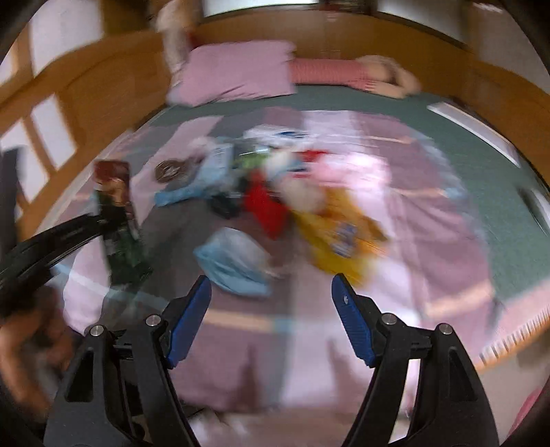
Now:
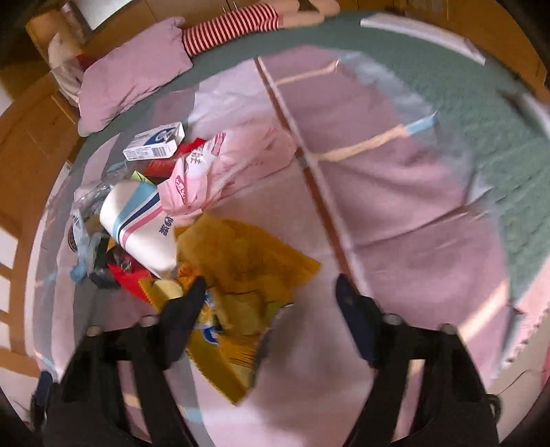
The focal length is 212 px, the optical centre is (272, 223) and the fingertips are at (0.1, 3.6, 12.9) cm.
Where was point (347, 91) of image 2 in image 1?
[415, 159]
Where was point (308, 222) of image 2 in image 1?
[391, 220]
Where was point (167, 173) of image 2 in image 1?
[307, 159]
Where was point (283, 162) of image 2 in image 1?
[381, 184]
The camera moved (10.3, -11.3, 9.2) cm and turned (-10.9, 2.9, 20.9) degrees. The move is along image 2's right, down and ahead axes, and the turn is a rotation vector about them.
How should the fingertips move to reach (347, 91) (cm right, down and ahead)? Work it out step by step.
In image 1: (415, 159)
Lens distortion: too large to triangulate
Depth ≈ 24.3 cm
Right of the camera ≈ 10.6 cm
Down from the camera ≈ -18.5 cm
From the fingertips = (right, down, depth) - fingertips = (10.6, -18.5, 24.3) - (0.1, 3.6, 12.9) = (10.5, -22.1, 11.4) cm
Would closing now pinch that exact spot? no
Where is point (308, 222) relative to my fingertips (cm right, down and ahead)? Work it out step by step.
In image 1: (391, 220)
Lens distortion: too large to triangulate
Depth ≈ 17.5 cm
Right of the camera = (x - centre x) · depth / focal length = (308 - 272) · 17.5 / 212 = 3.0 cm
Down from the camera = (y - centre y) · depth / focal length = (222 - 223) · 17.5 / 212 = -0.1 cm
From the fingertips = (right, down, depth) - fingertips = (3.0, -0.1, 17.5) - (0.1, 3.6, 12.9) = (2.9, -3.7, 4.6) cm
Would closing now pinch that exact spot? no
